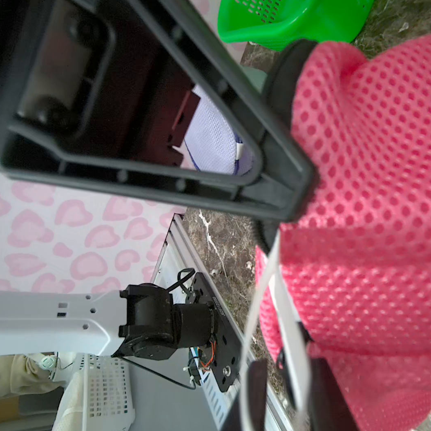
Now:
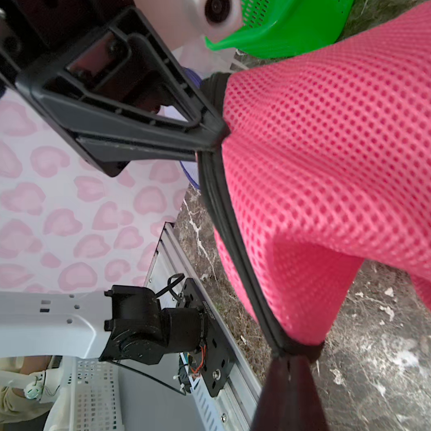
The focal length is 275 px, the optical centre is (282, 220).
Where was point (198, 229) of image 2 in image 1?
[208, 223]
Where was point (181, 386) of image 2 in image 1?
[190, 378]
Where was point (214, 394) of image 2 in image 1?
[224, 390]
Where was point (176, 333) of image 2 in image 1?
[187, 329]
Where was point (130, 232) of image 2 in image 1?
[139, 223]
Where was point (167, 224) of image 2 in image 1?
[176, 215]
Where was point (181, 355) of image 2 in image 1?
[191, 349]
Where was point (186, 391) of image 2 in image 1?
[196, 384]
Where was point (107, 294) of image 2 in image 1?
[122, 295]
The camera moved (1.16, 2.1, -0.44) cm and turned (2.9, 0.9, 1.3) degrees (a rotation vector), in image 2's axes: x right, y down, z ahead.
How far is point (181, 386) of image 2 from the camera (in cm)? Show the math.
Match in image 1: (190, 378)
Lens distortion: small, but non-square pixels can throw off triangulation
Depth by eye ~ 47.0 cm
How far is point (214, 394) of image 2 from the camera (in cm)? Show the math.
Match in image 1: (224, 390)
Lens distortion: small, but non-square pixels can throw off triangulation
Depth by eye ~ 39.2 cm
